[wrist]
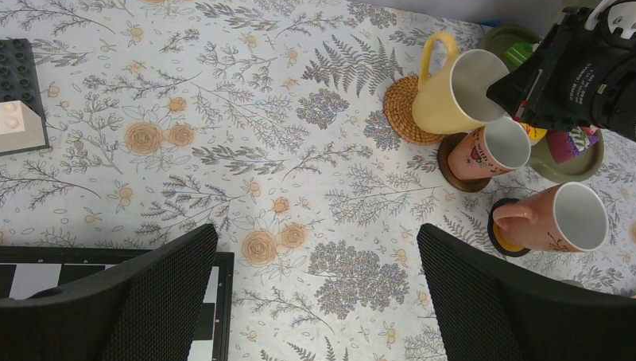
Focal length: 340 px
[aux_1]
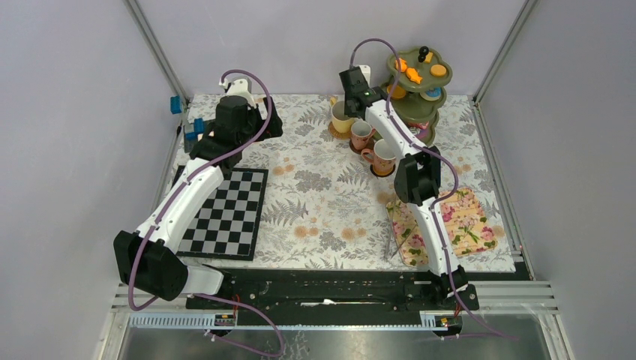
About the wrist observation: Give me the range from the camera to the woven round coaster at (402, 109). 0.484m
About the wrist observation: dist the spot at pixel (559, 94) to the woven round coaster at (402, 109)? 0.216m
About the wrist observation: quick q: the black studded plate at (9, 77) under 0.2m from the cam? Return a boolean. false
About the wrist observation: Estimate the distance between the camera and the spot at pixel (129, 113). 0.396m
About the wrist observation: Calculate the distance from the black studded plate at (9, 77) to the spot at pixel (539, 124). 0.541m
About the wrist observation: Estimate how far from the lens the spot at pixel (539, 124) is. 0.313m
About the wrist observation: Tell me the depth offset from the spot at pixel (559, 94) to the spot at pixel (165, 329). -0.189m
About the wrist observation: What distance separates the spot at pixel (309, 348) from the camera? 0.378m
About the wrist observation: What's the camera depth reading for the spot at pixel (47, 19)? 0.401m
